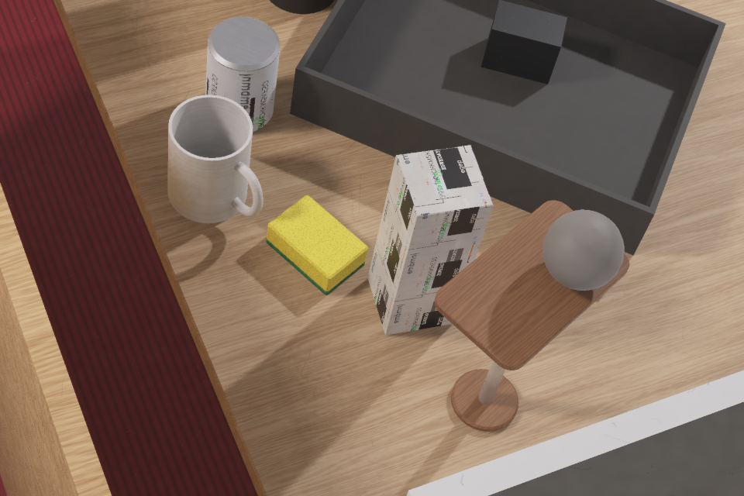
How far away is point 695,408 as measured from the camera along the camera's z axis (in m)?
0.89

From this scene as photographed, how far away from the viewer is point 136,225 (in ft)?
7.84

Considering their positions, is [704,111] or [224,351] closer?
[224,351]

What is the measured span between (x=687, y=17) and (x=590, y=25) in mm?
119

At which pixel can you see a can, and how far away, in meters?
[244,66], 1.407 meters

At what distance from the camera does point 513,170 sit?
1.45m

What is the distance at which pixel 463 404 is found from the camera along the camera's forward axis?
1.34m

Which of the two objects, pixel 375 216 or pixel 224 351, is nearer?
pixel 224 351

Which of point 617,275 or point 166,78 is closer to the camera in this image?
point 617,275

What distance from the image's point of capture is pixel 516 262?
1.18m

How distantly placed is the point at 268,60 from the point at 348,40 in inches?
7.65

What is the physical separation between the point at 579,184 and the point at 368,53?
1.015 feet

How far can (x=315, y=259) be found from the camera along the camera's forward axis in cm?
137.9

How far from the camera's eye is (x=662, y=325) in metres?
1.43

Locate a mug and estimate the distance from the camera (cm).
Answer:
(211,178), 136.3 cm

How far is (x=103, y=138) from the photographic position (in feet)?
8.15

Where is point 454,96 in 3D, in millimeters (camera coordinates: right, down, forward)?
(92, -170, 1561)

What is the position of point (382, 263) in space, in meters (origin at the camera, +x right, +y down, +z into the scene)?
(0.010, 0.015, 1.348)

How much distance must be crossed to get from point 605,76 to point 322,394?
539 millimetres
